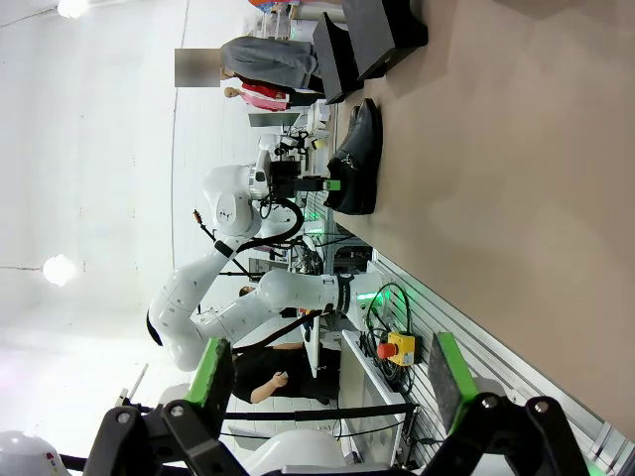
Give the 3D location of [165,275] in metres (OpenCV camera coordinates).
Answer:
(-1.985, 0.389, 4.358)

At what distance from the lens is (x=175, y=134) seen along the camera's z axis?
163.27 inches

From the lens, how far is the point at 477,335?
0.612 m

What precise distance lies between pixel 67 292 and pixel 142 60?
3229mm

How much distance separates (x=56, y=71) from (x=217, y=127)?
254.1cm

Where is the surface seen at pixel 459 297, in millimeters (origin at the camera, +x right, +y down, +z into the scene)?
(187, 70, 448)

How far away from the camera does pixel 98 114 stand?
381.0cm

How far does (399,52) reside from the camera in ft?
1.947

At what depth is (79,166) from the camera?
3840 mm

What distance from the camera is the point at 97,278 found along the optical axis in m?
4.111

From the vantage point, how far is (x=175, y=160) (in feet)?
13.776

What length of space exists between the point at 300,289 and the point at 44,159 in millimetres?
4595

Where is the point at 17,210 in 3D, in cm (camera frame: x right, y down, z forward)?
(-408.1, -46.6, 362.2)

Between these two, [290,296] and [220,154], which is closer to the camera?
[290,296]

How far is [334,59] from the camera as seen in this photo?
2.865 ft

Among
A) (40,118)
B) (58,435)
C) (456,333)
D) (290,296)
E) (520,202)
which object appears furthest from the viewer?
(40,118)

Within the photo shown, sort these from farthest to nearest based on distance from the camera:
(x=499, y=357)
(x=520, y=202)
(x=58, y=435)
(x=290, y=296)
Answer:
1. (x=58, y=435)
2. (x=290, y=296)
3. (x=499, y=357)
4. (x=520, y=202)

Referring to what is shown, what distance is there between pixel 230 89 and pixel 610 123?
15.164 feet

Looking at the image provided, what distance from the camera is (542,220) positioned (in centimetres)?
29.9

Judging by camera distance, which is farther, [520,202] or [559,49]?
[520,202]

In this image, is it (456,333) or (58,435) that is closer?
(456,333)

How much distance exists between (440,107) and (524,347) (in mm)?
367

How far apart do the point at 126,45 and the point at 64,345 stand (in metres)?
3.837
